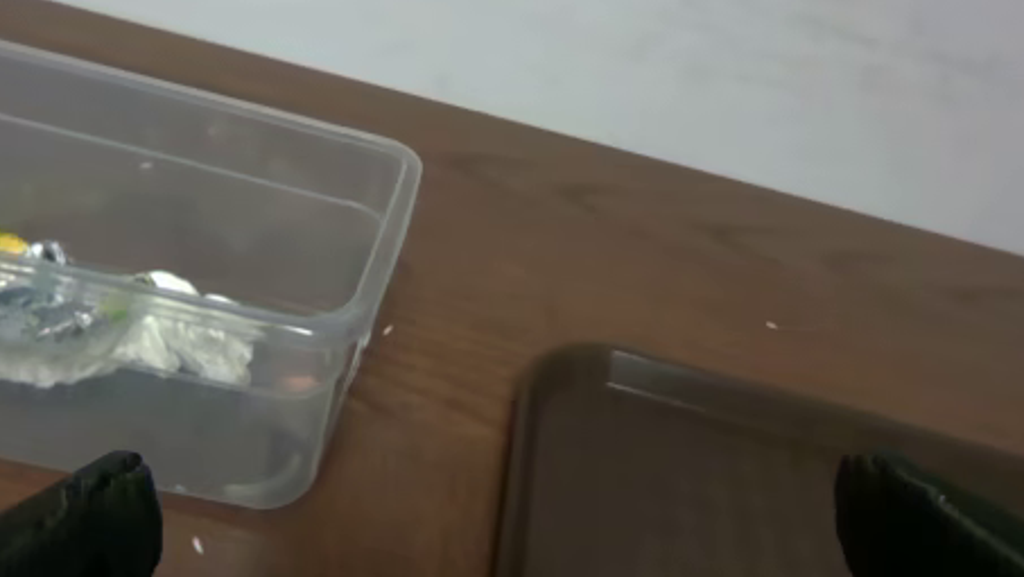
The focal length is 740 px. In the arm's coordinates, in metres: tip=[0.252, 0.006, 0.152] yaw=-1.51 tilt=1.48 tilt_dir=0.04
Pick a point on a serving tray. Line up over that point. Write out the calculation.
Serving tray: pixel (715, 498)
Spot straight below the gripper: below the picture
Offset right in the picture ~ 0.144 m
Offset up in the picture ~ 0.150 m
Picture right, in the arm's axes = (cos(yaw), sin(yaw)) = (cos(-1.51), sin(-1.51)) = (0.061, -0.998)
Picture up, in the arm's axes = (-sin(yaw), cos(yaw)) = (0.998, 0.061)
Move = offset right * picture right + offset up * picture up = 0.144 * (0.061, -0.998) + 0.150 * (0.998, 0.061) = (0.158, -0.135) m
New position = tip + move = (0.252, 0.006) + (0.158, -0.135) = (0.410, -0.129) m
Length of the move = sqrt(0.158**2 + (-0.135)**2) = 0.208 m
Lined up to begin with (within 0.02 m)? 0.208 >= 0.02, so no
